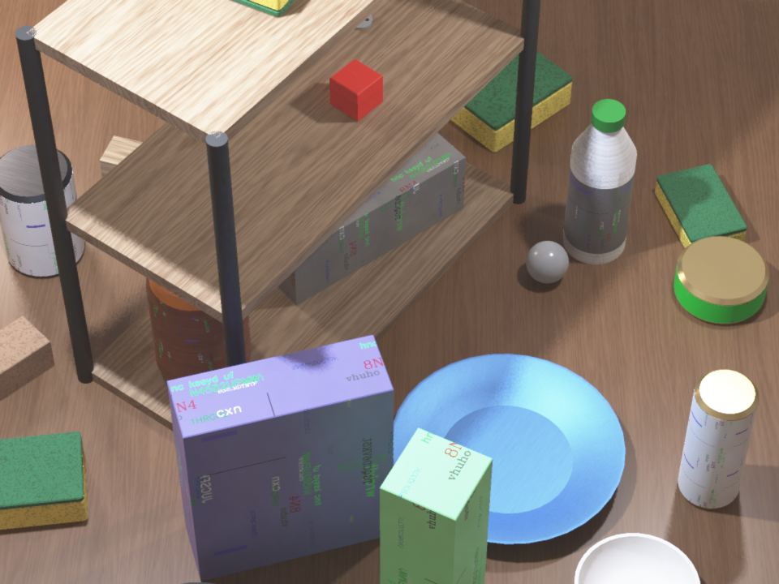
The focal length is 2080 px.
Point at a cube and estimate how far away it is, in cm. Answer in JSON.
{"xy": [356, 89], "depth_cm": 176.7}
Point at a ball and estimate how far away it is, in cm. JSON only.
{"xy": [547, 262], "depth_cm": 192.4}
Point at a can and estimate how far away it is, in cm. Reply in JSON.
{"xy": [31, 212], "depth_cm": 188.4}
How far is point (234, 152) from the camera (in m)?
1.764
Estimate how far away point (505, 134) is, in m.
2.054
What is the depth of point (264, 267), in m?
1.680
